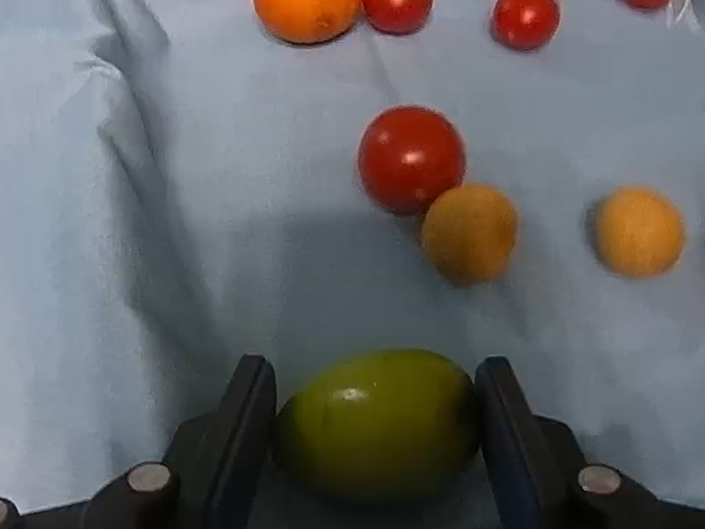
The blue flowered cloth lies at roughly 155 millimetres from the camera.
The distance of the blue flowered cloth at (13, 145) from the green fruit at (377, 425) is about 148 millimetres.
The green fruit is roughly 40 millimetres across.
